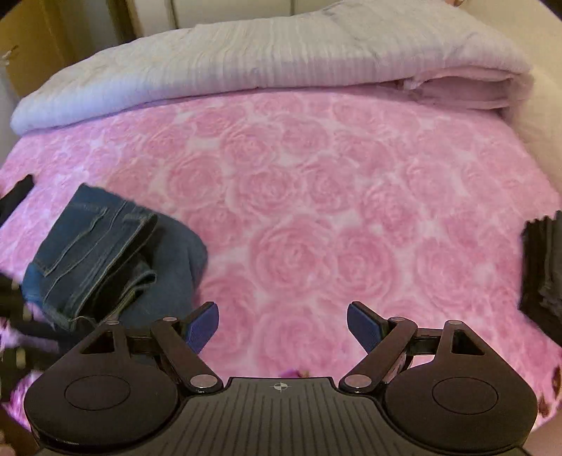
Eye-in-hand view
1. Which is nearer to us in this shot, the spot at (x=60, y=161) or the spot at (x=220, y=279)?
spot at (x=220, y=279)
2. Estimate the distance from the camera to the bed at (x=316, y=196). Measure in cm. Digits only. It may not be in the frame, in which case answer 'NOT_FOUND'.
40.4
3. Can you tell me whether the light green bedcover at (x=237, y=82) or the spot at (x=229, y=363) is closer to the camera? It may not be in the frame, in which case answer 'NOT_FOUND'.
NOT_FOUND
